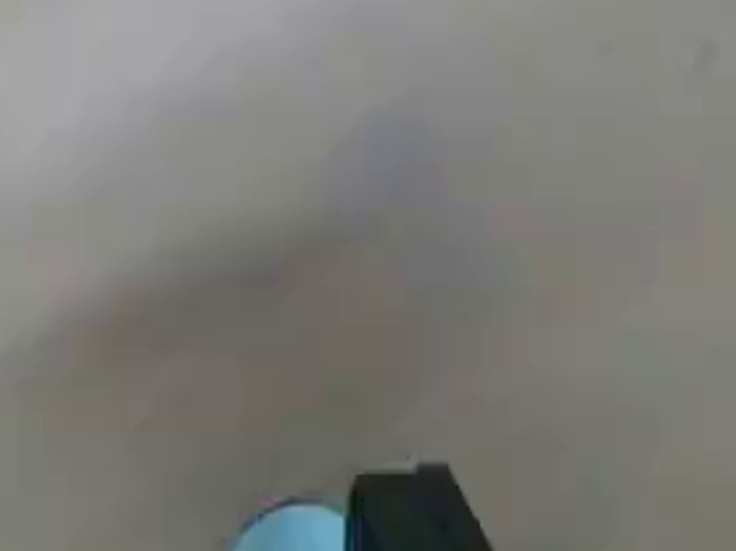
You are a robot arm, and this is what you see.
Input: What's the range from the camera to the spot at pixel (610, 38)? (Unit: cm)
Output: 39.0 centimetres.
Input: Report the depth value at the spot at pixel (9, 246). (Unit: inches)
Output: 14.3 inches.
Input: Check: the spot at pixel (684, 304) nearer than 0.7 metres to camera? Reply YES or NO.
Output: YES.
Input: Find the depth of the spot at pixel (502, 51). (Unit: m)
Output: 0.383 metres.
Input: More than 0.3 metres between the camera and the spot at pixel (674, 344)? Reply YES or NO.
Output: YES.
